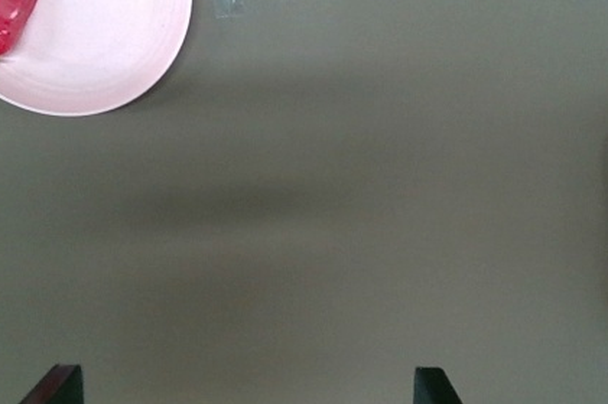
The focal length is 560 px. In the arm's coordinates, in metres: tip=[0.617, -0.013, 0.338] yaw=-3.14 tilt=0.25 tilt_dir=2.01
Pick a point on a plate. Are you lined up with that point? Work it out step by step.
Plate: pixel (106, 28)
Where the gripper would land: (230, 118)
Offset right in the picture ≈ -0.096 m
Offset up in the picture ≈ 0.080 m
Picture right, in the arm's axes = (cos(yaw), sin(yaw)) = (cos(-3.14), sin(-3.14)) = (-1.000, -0.002)
Picture up, in the arm's axes = (-sin(yaw), cos(yaw)) = (0.002, -1.000)
Move = offset right × picture right + offset up × picture up = -0.096 × (-1.000, -0.002) + 0.080 × (0.002, -1.000) = (0.096, -0.080) m
Goal = tip + move = (0.617, -0.013) + (0.096, -0.080) = (0.713, -0.093) m
Distance to move = √(0.096² + (-0.080)²) = 0.125 m
Lined up (within 0.02 m)? 0.125 ≥ 0.02, so no
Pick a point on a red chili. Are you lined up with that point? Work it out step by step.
Red chili: pixel (0, 20)
Where the gripper would land: (230, 118)
Offset right in the picture ≈ -0.169 m
Offset up in the picture ≈ 0.088 m
Picture right, in the arm's axes = (cos(yaw), sin(yaw)) = (cos(-3.14), sin(-3.14)) = (-1.000, -0.002)
Picture up, in the arm's axes = (-sin(yaw), cos(yaw)) = (0.002, -1.000)
Move = offset right × picture right + offset up × picture up = -0.169 × (-1.000, -0.002) + 0.088 × (0.002, -1.000) = (0.169, -0.088) m
Goal = tip + move = (0.617, -0.013) + (0.169, -0.088) = (0.786, -0.101) m
Distance to move = √(0.169² + (-0.088)²) = 0.191 m
Lined up (within 0.02 m)? 0.191 ≥ 0.02, so no
